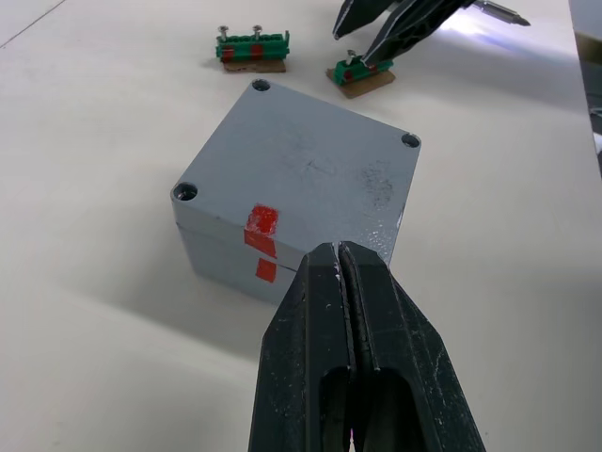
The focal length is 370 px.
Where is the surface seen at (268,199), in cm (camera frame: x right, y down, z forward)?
(-1.1, -0.8, 12.5)

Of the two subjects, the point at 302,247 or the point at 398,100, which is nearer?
the point at 302,247

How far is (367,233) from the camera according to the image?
12.4 cm

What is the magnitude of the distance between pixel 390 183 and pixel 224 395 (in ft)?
0.33

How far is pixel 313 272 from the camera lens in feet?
0.25

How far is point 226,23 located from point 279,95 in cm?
15.2

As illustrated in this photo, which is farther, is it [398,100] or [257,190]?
[398,100]

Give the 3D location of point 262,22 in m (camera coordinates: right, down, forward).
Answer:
(-0.028, -0.149, 0.274)

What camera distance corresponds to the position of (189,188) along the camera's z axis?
0.409 ft

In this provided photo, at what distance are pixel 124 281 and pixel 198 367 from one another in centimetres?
4.9

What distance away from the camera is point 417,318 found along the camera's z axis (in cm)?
6.8

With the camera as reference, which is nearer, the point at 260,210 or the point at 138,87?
the point at 260,210

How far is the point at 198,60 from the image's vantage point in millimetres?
241

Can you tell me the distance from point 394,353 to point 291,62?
0.24 metres

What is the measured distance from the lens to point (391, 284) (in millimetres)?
74

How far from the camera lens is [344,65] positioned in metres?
0.24

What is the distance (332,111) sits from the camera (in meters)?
0.15
